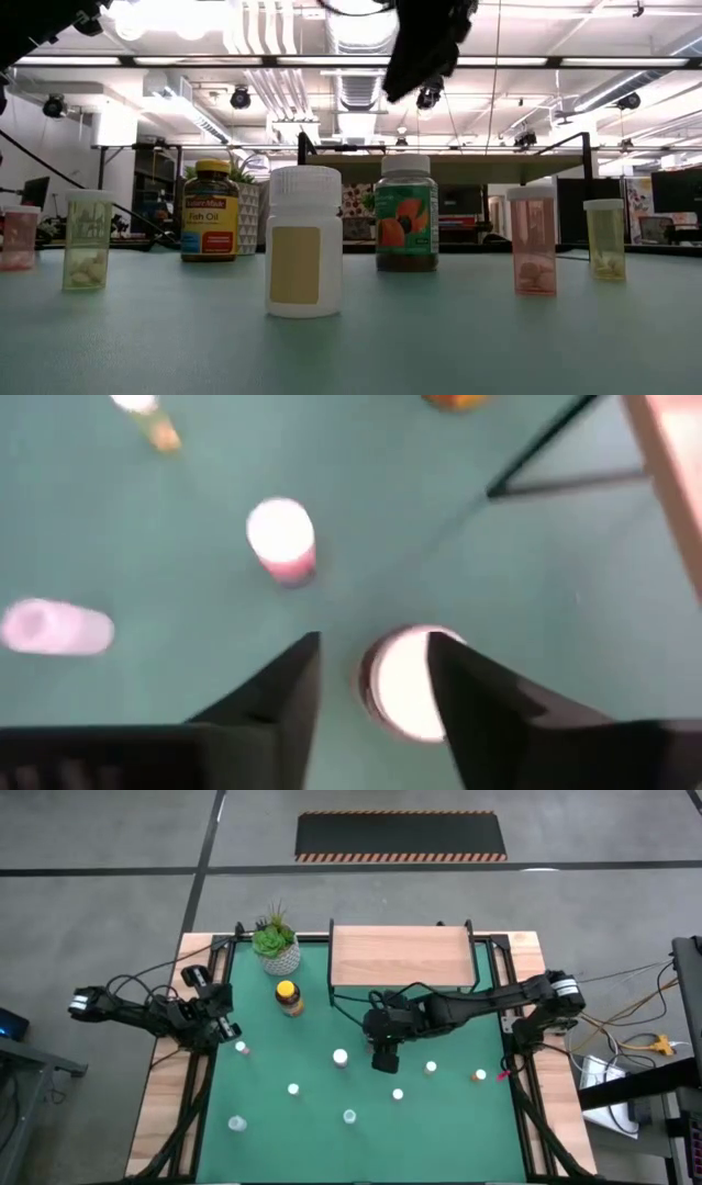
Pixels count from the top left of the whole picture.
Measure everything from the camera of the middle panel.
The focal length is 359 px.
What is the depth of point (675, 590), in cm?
30.3
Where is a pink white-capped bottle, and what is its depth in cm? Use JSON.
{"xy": [283, 538], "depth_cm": 21.0}
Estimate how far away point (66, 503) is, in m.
0.28
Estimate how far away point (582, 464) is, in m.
0.32
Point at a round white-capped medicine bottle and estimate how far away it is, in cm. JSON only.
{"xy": [405, 682], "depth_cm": 16.1}
